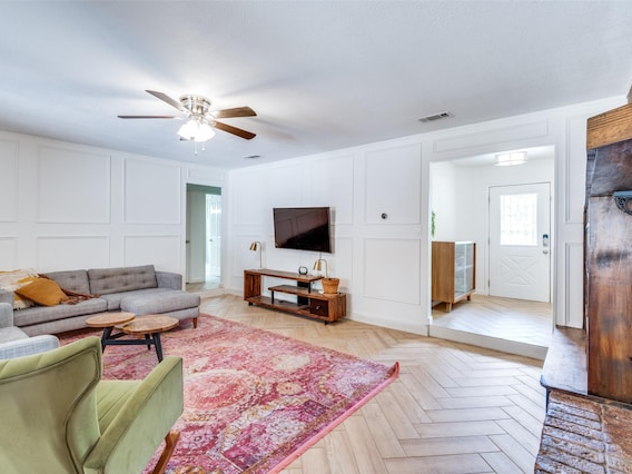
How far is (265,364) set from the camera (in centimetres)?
300

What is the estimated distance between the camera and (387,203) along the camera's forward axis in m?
4.27

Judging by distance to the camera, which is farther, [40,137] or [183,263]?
[183,263]

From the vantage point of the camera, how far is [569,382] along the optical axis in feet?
5.72

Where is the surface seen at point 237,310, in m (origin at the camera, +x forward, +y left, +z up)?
(5.05, 1.22, -1.15)

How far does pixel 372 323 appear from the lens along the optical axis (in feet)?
14.4

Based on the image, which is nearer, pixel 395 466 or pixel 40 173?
pixel 395 466

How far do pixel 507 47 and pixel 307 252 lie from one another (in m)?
3.73

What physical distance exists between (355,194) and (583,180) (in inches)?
97.5

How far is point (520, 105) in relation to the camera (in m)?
3.01

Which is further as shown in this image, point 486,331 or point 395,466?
point 486,331

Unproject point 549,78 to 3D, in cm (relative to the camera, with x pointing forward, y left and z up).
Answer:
(249, -177, 120)

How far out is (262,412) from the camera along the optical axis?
87.2 inches

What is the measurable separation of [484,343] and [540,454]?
2.44 metres

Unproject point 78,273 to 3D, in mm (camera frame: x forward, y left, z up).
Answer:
(4244, 3108, -473)

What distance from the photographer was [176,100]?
255 cm

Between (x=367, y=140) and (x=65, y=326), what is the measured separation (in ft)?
13.6

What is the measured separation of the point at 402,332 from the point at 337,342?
0.91 m

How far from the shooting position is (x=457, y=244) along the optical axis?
195 inches

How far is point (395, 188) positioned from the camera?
13.7 ft

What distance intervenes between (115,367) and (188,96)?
8.00 ft

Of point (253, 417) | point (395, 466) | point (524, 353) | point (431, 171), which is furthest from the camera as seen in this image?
point (431, 171)

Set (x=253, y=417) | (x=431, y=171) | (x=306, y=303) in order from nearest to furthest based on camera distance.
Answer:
(x=253, y=417), (x=431, y=171), (x=306, y=303)
